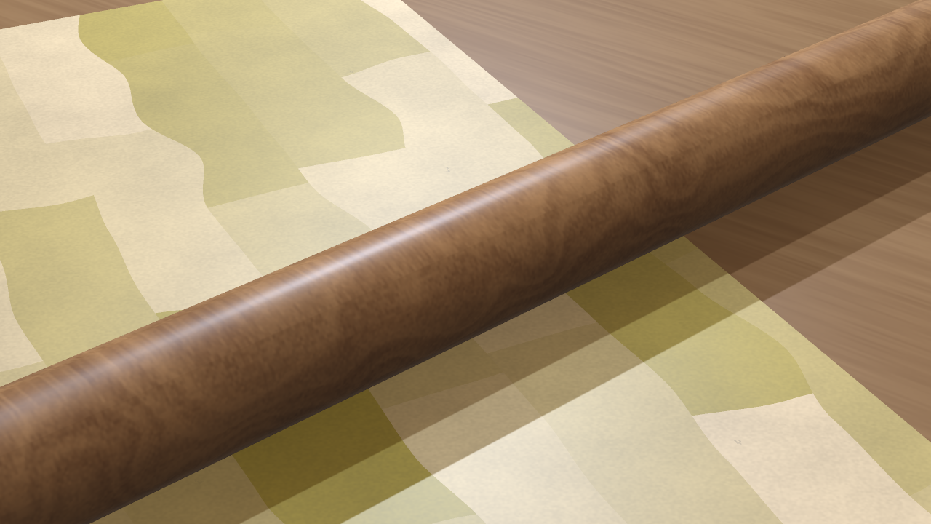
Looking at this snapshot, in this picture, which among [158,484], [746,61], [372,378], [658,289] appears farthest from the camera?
[746,61]

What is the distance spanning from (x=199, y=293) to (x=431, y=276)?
0.058 metres

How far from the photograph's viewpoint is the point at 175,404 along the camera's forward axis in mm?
276

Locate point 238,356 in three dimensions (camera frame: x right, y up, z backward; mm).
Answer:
(-36, -15, -283)

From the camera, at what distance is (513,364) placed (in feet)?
1.052

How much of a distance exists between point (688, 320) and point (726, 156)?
3.6 cm

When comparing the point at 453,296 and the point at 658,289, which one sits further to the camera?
the point at 658,289

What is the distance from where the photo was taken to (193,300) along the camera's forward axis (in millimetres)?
339

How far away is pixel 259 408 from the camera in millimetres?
285

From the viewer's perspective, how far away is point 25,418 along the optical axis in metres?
0.264

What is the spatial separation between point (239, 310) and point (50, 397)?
0.035 meters

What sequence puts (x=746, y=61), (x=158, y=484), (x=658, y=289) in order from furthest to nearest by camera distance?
1. (x=746, y=61)
2. (x=658, y=289)
3. (x=158, y=484)

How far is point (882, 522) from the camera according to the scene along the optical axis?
0.282 metres

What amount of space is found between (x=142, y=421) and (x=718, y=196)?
13.0cm

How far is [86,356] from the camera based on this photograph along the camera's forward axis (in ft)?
0.912

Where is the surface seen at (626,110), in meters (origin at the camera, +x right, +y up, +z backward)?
(0.037, 0.035, -0.410)

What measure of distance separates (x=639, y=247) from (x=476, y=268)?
42 millimetres

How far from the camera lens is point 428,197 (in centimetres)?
37.4

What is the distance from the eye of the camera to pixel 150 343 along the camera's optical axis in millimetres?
280

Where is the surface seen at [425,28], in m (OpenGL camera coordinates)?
(-0.010, 0.059, -0.450)

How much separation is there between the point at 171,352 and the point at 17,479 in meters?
0.032

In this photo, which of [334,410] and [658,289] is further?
[658,289]

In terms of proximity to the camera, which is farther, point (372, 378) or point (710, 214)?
point (710, 214)
